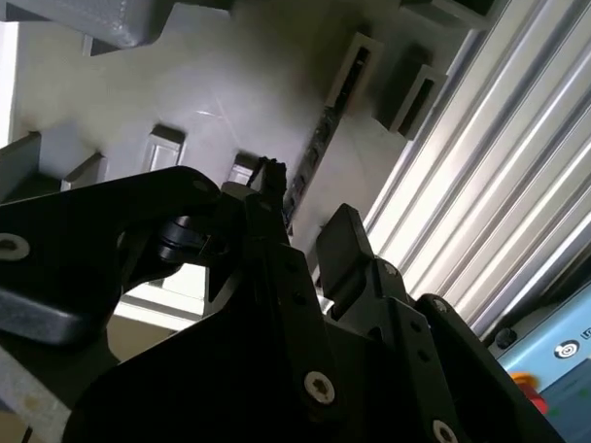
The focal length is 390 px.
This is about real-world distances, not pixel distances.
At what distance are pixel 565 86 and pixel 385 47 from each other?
0.366 ft

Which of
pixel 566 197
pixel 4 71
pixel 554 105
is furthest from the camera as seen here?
pixel 566 197

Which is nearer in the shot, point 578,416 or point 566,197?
point 566,197

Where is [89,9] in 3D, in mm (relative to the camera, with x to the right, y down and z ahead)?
(-35, -36, 64)

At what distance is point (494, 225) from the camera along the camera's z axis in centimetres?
26.4

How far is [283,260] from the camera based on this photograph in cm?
8.8

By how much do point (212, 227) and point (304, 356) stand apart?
1.90 inches

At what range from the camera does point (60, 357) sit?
61 millimetres

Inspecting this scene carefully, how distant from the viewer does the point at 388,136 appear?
220 mm

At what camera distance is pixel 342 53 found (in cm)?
19.8

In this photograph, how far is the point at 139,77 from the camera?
0.642 feet

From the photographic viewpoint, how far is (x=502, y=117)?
0.742ft

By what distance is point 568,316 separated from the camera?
0.260m

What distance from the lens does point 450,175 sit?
0.243m

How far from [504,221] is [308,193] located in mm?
138

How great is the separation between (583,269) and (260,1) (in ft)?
0.957

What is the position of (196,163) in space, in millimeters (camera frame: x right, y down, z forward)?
(-57, -33, 220)

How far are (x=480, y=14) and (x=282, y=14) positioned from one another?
90 mm

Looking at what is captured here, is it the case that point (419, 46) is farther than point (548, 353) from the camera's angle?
No

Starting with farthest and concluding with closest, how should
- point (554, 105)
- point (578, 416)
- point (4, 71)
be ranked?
point (578, 416) → point (554, 105) → point (4, 71)

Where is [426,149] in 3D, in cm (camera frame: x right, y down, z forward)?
(7.9, -4.4, 23.3)

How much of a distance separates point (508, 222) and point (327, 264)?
184 mm
